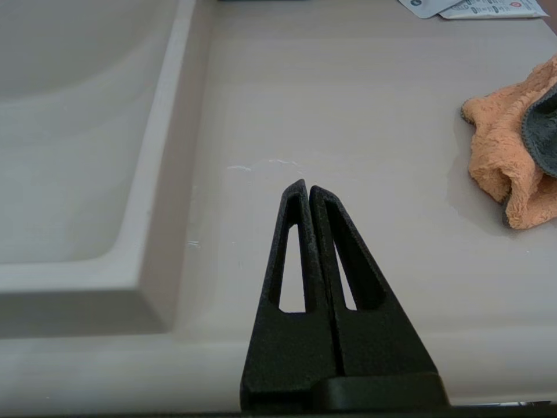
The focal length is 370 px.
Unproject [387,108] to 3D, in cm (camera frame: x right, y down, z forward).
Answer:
(9.6, -8.8, 32.5)

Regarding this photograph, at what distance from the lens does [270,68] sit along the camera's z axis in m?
0.359

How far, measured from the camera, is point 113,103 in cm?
37.0

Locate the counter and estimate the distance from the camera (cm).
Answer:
(364, 104), 32.7 cm

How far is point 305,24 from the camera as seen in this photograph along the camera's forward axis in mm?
398

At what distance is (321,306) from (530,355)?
195 millimetres

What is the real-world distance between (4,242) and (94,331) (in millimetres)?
137

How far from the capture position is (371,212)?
0.266 m

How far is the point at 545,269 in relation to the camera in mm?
237

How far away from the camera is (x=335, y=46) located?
1.229 feet

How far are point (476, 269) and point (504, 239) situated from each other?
1.35 inches

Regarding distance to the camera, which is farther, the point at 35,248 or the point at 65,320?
the point at 35,248

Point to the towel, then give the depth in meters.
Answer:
(515,144), 0.248 meters

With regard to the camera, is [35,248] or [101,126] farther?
[101,126]

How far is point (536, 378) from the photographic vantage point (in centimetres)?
20.2

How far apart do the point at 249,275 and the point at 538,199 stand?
0.674 ft

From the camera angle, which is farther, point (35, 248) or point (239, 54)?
point (239, 54)

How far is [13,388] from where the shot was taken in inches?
8.27

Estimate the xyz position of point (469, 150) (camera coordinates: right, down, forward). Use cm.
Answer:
(15.5, -4.7, 29.7)
